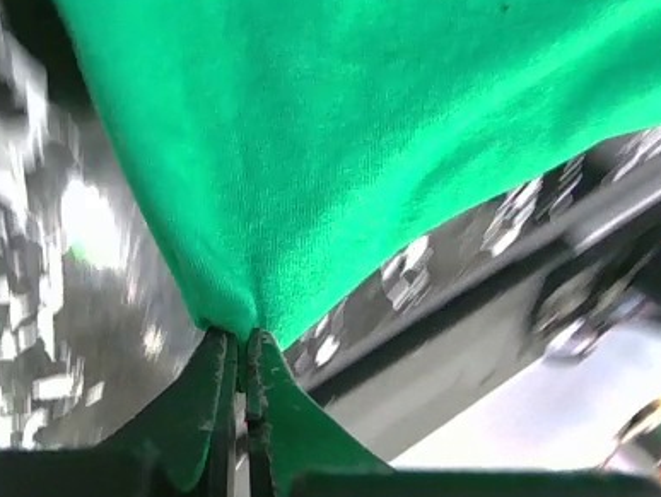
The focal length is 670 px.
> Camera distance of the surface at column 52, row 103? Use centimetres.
13.8 centimetres
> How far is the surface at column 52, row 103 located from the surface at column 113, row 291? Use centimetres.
6.5 centimetres
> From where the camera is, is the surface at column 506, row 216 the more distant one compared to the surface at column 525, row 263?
Nope
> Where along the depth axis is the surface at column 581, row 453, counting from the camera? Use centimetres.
88.2 centimetres
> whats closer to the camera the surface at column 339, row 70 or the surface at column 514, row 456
The surface at column 339, row 70
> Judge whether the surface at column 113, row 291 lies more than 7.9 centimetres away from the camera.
Yep
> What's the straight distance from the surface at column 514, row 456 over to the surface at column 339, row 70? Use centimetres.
57.4 centimetres
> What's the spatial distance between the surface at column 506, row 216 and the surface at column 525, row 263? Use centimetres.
7.1 centimetres
